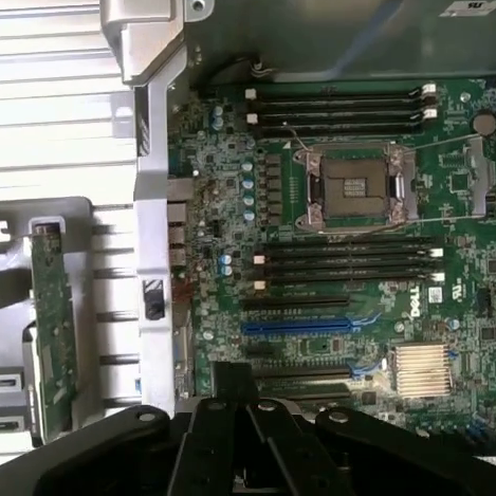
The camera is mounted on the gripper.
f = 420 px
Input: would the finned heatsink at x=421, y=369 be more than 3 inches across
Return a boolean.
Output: false
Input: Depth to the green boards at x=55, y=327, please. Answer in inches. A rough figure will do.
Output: 13
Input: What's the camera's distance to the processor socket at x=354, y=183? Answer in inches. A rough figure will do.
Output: 14
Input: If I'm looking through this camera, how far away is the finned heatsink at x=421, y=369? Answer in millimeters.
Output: 353
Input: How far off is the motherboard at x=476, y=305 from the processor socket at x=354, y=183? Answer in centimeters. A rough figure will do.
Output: 15
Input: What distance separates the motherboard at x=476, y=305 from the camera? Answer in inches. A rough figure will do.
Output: 14
